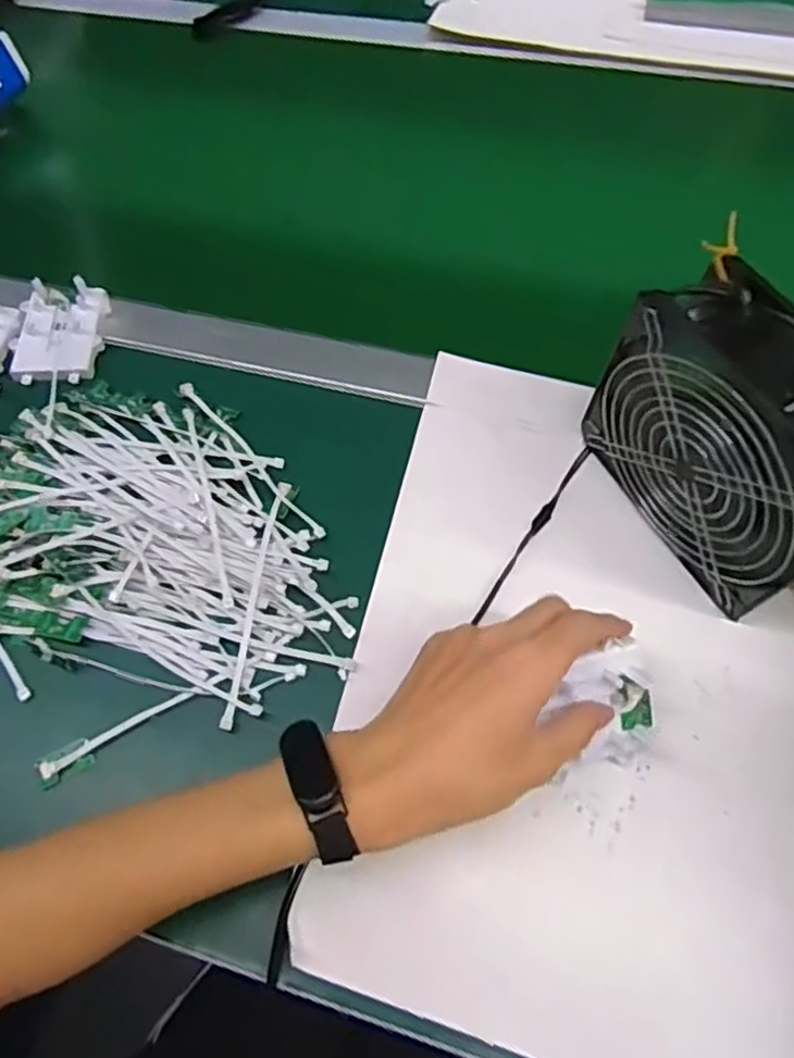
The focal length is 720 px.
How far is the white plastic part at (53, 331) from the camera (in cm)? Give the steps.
Endpoints: (77, 278), (76, 382)
True size ≈ 8.1 cm
Size in pixels = sqrt((77 - 76)^2 + (382 - 278)^2) = 104 px
Depth = focal length * true size / size in pixels = 720 * 8.1 / 104 = 56.1 cm
